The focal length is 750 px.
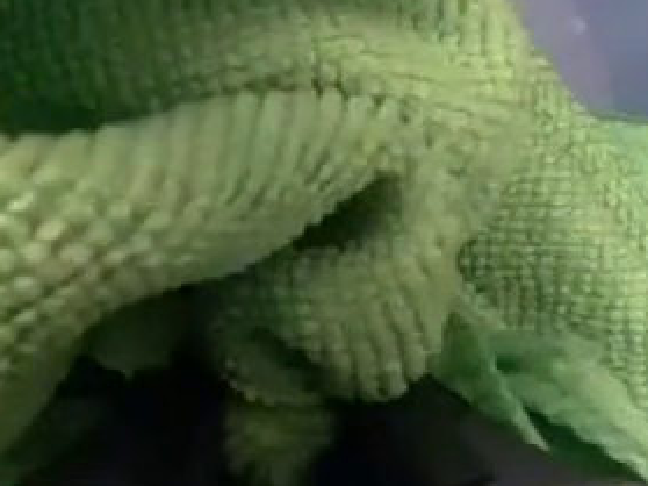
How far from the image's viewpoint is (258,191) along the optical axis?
63 millimetres

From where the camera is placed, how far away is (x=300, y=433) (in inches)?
2.99

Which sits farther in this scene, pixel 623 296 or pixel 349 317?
pixel 623 296

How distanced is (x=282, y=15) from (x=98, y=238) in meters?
0.027

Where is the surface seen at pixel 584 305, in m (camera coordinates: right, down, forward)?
(0.031, 0.007, 0.096)

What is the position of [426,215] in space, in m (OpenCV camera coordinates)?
(0.009, -0.003, 0.071)

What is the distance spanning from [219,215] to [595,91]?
4.18 inches

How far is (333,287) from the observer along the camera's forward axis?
71mm

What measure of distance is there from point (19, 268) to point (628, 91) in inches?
4.89

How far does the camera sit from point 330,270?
0.234 ft

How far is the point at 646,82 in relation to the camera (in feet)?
0.488

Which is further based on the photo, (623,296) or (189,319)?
(623,296)

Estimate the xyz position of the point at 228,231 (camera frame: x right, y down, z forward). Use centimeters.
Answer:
(-0.8, -0.1, 6.3)

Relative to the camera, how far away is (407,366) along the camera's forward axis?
0.074 meters

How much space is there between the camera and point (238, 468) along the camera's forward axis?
73 mm

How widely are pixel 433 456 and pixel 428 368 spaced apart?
0.61 inches

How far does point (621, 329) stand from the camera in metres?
0.098

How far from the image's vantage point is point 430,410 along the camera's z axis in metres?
0.076

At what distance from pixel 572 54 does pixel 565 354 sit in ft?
0.233
